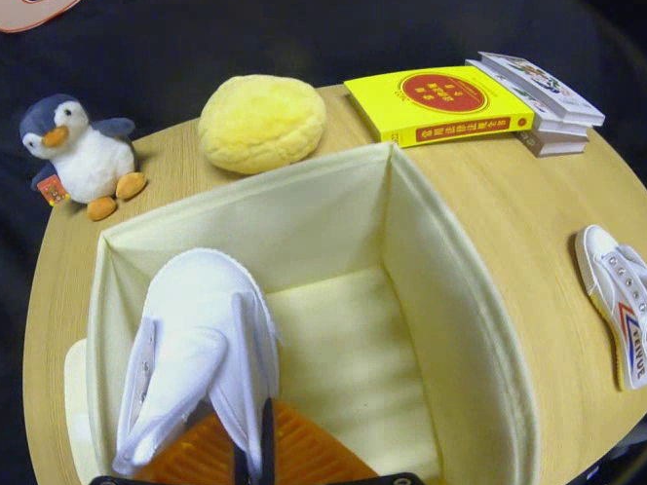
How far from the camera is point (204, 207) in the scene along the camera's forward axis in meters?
0.18

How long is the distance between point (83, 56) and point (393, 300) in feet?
2.32

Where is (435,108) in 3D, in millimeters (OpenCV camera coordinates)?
(166, -215, 394)

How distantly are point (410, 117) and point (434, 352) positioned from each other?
0.34 metres

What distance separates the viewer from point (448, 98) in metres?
0.40

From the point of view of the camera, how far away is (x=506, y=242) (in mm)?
328

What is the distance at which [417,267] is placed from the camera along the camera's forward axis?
205 millimetres

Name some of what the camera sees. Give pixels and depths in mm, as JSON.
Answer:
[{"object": "open storage box", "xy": [459, 318], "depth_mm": 156}]

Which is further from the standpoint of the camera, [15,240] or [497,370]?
[15,240]

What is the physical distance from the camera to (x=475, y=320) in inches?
5.41

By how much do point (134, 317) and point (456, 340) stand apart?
19.6 cm

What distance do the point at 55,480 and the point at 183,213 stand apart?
422 millimetres

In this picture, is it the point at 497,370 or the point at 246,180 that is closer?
the point at 497,370

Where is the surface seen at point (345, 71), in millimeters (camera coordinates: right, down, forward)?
(66, -399, 565)

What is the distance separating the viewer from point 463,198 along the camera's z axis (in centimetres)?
36.4

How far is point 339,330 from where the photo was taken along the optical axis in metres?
0.28

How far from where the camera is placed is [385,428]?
0.742 ft

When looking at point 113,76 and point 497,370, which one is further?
point 113,76
